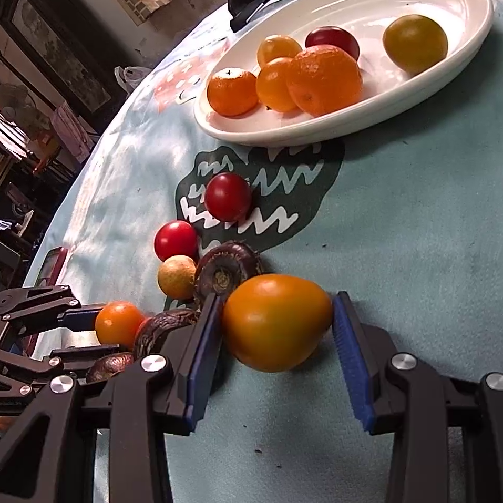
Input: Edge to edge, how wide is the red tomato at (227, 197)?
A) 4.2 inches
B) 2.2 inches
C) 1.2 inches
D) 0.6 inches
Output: C)
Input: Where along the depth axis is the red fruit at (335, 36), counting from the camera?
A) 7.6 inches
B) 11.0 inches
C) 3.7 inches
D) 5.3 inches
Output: A)
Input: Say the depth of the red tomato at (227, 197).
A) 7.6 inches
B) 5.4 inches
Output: A)
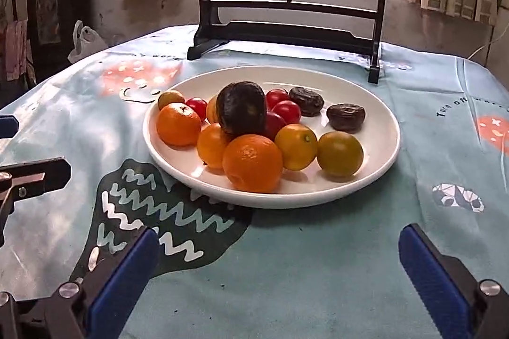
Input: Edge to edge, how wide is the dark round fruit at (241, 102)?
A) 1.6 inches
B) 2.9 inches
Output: A)
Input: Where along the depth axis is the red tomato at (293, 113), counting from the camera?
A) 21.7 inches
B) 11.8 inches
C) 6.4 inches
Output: B)
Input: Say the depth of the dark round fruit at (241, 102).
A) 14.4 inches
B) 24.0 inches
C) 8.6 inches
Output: C)
